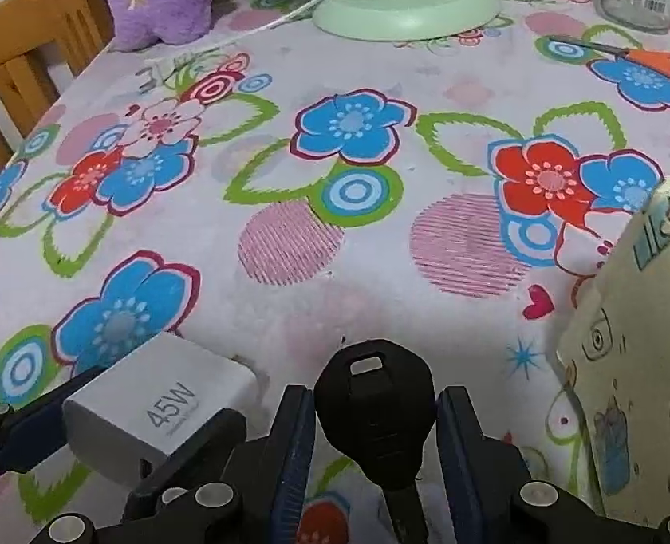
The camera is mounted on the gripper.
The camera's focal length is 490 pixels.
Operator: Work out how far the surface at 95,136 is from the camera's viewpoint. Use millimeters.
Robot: 353 millimeters
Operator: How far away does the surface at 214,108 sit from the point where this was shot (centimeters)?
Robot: 34.0 centimeters
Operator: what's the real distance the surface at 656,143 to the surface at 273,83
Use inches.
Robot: 10.6 inches
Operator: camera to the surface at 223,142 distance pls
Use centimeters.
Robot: 30.8 centimeters
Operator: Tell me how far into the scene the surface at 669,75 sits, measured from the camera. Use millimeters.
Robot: 293 millimeters
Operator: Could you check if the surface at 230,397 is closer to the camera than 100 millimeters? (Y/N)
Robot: N
